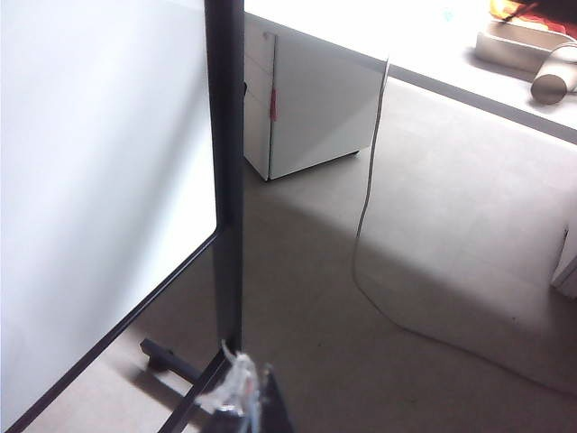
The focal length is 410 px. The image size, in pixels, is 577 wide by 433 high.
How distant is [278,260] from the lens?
54.86 inches

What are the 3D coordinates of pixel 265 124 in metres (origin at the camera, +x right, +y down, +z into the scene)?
(-0.108, -0.327, 1.444)

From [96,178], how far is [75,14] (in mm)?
116

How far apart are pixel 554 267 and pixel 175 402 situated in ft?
4.387

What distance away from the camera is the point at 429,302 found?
4.331 feet

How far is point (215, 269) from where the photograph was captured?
63.0cm

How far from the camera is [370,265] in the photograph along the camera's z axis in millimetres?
1410

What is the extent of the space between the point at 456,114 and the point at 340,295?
140.8 centimetres

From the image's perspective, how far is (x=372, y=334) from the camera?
1.222 meters

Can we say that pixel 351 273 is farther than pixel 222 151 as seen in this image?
Yes

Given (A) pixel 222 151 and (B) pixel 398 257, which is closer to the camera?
(A) pixel 222 151

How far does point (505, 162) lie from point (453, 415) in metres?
1.276

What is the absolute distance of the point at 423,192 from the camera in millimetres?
1715

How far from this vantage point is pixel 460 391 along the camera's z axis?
1.123 m

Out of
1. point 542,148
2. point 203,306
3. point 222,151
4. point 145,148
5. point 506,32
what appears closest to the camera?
point 145,148

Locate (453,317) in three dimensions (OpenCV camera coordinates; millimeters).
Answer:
(491, 315, 1288)

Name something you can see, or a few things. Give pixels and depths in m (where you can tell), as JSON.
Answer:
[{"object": "white cabinet", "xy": [311, 108], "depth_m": 1.485}, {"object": "grey cord", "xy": [365, 207]}]

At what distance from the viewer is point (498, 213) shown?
1662mm
